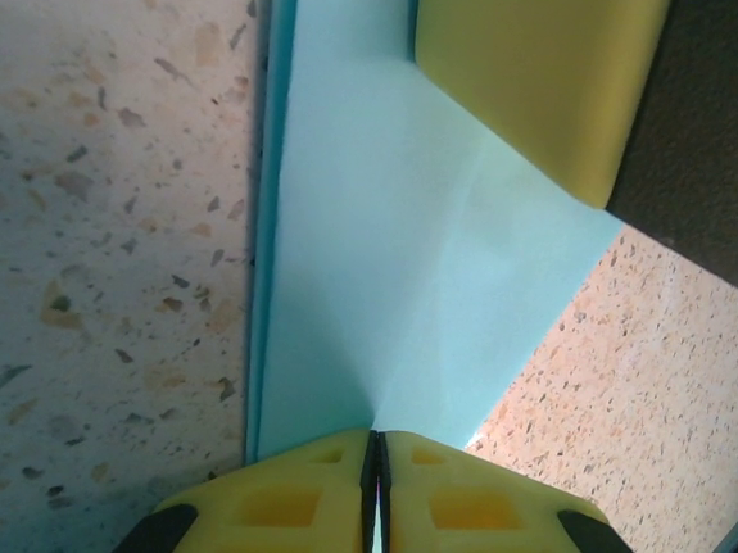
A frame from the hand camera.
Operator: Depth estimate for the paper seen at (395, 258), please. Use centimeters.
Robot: Around 8.8 cm
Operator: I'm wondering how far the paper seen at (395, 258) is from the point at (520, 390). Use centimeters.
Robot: Around 5.6 cm
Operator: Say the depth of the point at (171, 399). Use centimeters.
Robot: Around 7.0 cm
